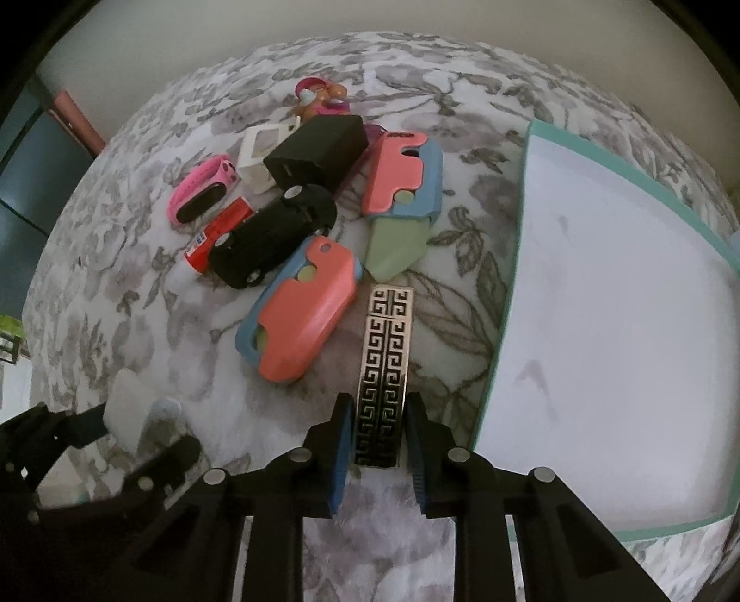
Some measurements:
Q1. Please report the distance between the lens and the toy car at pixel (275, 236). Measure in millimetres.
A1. 137

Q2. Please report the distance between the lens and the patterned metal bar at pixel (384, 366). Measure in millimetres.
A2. 115

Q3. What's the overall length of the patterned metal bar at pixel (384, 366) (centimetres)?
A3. 8

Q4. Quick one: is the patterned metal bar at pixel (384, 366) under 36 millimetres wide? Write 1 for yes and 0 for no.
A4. 1

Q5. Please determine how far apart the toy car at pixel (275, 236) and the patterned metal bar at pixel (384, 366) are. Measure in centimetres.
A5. 9

